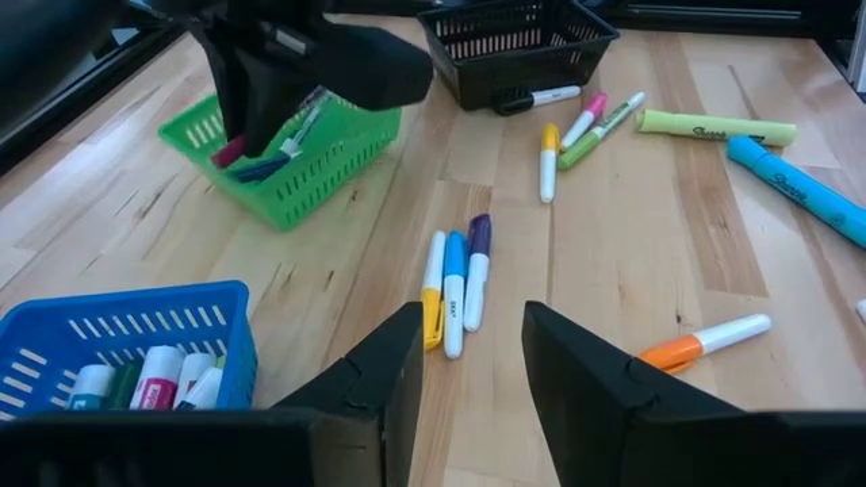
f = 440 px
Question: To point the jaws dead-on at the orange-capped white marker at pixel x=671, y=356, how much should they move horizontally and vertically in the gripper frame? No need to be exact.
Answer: right 0.11 m / down 0.08 m

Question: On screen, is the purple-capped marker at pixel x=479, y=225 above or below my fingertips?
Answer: above

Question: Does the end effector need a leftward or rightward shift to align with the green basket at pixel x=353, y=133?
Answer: left

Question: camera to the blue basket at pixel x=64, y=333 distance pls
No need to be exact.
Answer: 0.22 m

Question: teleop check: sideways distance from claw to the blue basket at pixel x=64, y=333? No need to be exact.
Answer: left 0.20 m

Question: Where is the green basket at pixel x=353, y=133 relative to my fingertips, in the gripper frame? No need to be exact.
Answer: left 0.07 m / up 0.03 m / forward 0.22 m

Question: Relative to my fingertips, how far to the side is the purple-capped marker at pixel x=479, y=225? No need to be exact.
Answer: right 0.02 m

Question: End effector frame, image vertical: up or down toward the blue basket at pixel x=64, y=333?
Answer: down

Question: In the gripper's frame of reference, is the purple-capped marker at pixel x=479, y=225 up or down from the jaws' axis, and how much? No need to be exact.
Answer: down 0.03 m

